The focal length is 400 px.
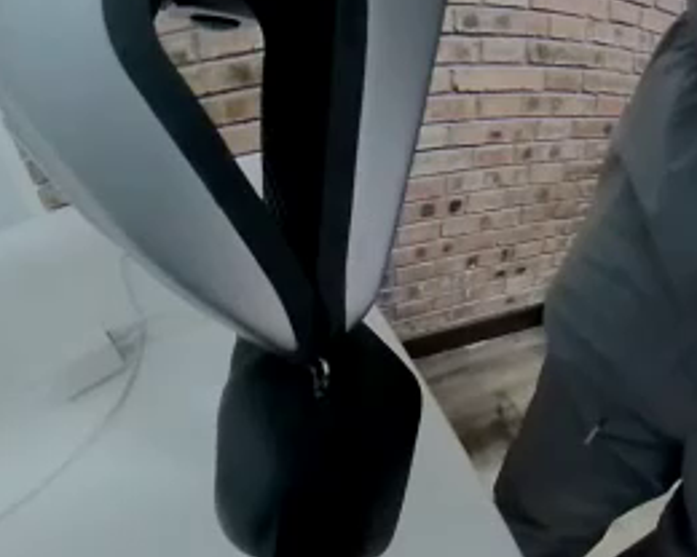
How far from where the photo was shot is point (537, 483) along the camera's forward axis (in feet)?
1.345

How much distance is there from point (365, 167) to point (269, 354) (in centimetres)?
5.6

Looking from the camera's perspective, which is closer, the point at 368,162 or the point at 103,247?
the point at 368,162

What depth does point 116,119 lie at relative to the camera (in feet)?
0.206

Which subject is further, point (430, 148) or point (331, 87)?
point (430, 148)

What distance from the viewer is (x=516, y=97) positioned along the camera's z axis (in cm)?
87.4

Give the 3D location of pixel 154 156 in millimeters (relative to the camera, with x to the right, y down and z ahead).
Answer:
(-33, -23, 67)

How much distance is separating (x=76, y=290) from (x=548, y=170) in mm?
1034

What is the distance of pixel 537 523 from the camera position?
435 millimetres

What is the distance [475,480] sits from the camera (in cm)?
18.6

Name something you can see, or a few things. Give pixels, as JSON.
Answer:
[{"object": "glasses case", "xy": [317, 453]}]

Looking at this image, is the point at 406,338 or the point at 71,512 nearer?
the point at 71,512

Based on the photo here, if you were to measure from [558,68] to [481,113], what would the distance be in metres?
0.221

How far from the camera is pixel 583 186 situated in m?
1.061

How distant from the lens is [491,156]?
93.1 cm

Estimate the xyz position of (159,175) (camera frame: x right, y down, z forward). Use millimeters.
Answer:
(-32, -19, 68)

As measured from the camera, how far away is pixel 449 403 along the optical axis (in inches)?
41.61

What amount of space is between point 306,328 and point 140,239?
4.2 centimetres
